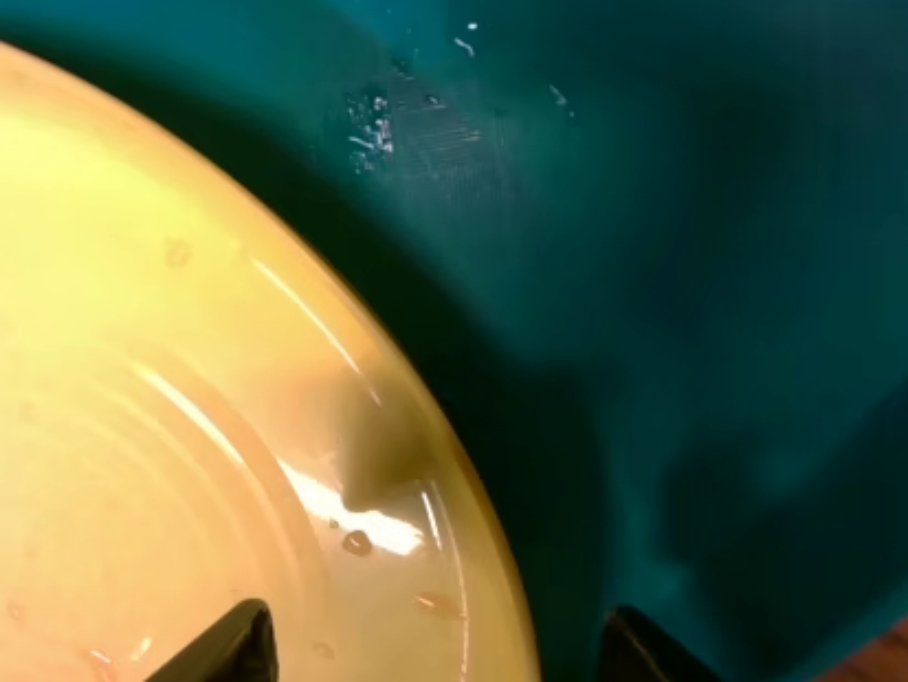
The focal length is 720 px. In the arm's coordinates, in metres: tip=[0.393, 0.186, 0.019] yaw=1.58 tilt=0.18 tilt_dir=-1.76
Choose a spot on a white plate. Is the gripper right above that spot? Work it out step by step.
White plate: at (144, 392)
Where the gripper would land: (446, 589)
Error right in the image ≈ -0.046 m
Error up in the image ≈ 0.026 m
Image right, in the arm's axes = (cos(yaw), sin(yaw)) = (cos(1.58), sin(1.58)) = (-0.009, 1.000)
Image up, in the arm's axes = (-sin(yaw), cos(yaw)) = (-1.000, -0.009)
Move = error right × image right + error up × image up = -0.046 × (-0.009, 1.000) + 0.026 × (-1.000, -0.009) = (-0.026, -0.046) m
New position = tip + move = (0.393, 0.186) + (-0.026, -0.046) = (0.367, 0.140) m
Distance to move = √((-0.026)² + (-0.046)²) = 0.053 m
Lined up (within 0.02 m)? 0.053 ≥ 0.02, so no
